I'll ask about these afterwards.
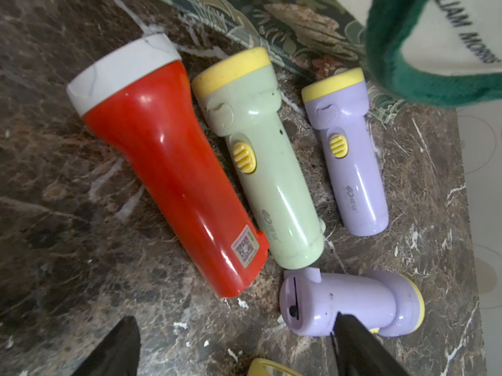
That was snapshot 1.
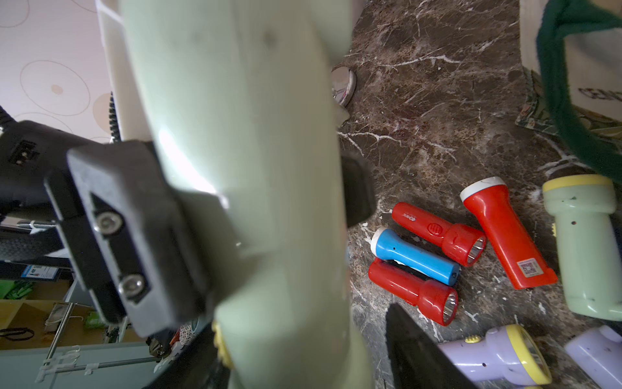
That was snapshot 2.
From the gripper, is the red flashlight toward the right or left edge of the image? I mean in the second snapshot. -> right
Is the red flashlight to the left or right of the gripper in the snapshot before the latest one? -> left
